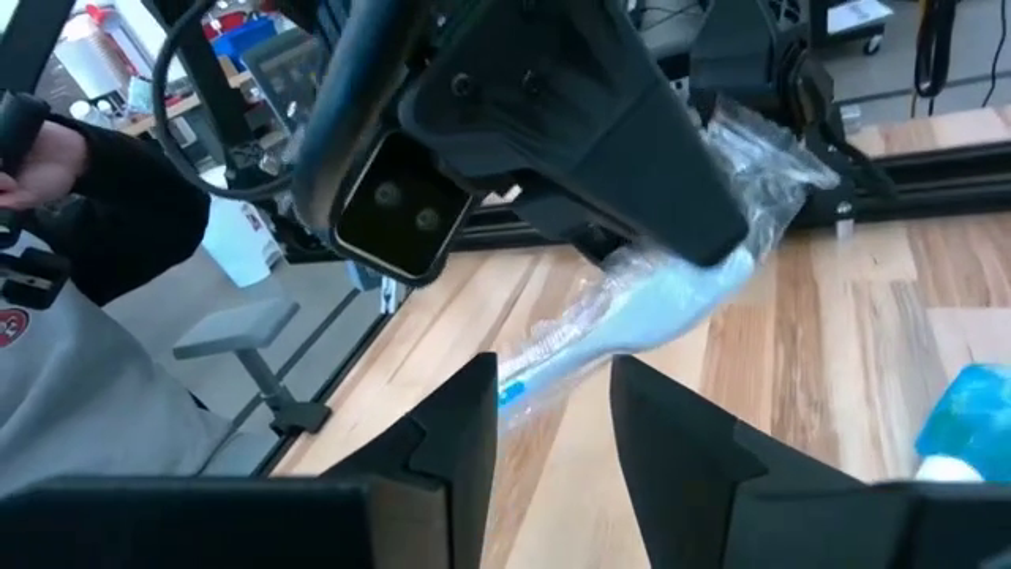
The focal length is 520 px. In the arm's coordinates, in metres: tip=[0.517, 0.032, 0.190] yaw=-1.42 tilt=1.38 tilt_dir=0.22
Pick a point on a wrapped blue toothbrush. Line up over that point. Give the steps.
Wrapped blue toothbrush: at (634, 323)
Where the gripper would land: below the picture
Offset right in the picture ≈ 0.018 m
Offset up in the picture ≈ 0.006 m
Picture right, in the arm's axes = (cos(yaw), sin(yaw)) = (cos(-1.42), sin(-1.42)) = (0.150, -0.989)
Picture up, in the arm's axes = (-sin(yaw), cos(yaw)) = (0.989, 0.150)
Move = offset right * picture right + offset up * picture up = 0.018 * (0.150, -0.989) + 0.006 * (0.989, 0.150) = (0.009, -0.017) m
Goal = tip + move = (0.517, 0.032) + (0.009, -0.017) = (0.526, 0.015) m
Length of the move = sqrt(0.009^2 + (-0.017)^2) = 0.019 m
Lined up before the move (within 0.02 m)? 0.019 < 0.02, so yes
